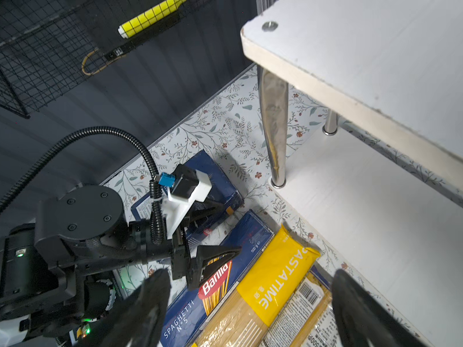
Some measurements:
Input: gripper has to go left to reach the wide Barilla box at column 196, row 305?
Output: yes
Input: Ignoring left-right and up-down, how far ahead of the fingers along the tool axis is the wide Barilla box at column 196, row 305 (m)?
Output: Approx. 0.15 m.
